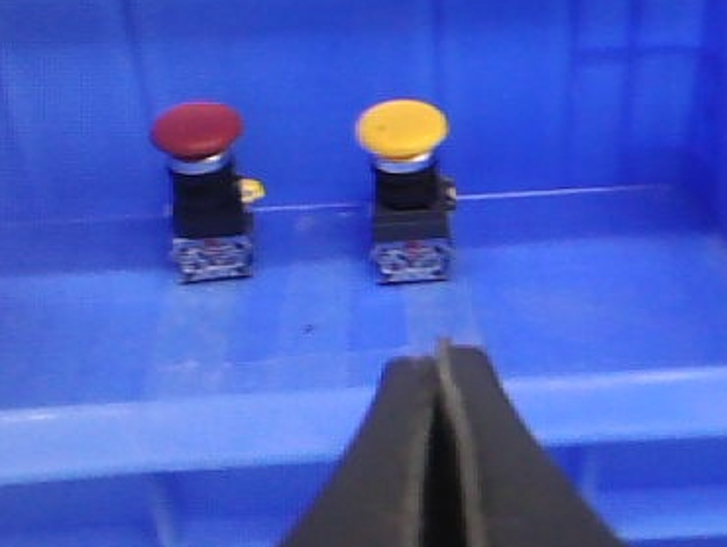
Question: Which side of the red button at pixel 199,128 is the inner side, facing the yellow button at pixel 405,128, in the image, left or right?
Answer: right

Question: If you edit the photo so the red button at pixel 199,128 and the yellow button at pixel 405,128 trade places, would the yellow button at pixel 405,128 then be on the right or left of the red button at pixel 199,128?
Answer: left

